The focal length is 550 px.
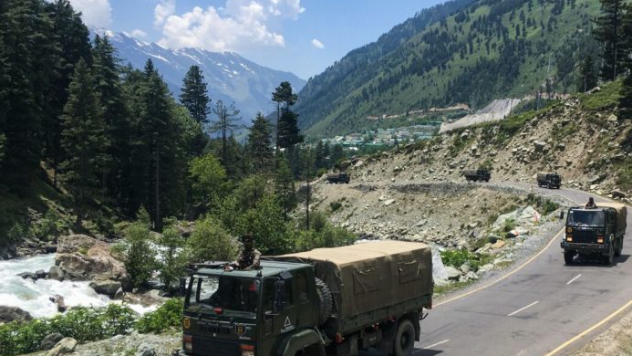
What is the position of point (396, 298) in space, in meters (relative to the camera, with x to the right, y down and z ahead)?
(2.11, 3.14, 14.34)

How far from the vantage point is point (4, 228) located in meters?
46.1

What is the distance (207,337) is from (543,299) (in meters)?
17.3

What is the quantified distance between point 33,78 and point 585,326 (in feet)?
187

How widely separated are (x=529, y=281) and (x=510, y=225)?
2433 cm

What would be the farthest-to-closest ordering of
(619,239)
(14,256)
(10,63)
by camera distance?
(10,63) > (14,256) > (619,239)

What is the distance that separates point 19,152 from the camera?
53.9 metres

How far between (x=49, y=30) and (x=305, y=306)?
215ft

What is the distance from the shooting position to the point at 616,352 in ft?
53.0

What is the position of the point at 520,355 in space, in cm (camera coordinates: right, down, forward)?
(603, 524, 1604)

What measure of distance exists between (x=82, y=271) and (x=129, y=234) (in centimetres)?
390

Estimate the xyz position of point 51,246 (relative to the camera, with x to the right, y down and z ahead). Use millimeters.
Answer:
(-22488, 5856, 47491)

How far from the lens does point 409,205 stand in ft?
261

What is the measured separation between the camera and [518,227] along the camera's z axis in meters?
47.2

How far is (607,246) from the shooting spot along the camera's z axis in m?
30.0

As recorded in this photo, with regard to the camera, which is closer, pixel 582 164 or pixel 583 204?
pixel 583 204

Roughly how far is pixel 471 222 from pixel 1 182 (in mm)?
51515

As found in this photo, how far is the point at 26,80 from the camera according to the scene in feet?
179

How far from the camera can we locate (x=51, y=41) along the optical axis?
6556cm

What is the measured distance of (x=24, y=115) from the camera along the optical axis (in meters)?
53.9

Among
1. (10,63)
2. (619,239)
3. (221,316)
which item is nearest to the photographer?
(221,316)

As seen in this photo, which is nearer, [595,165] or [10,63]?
[10,63]
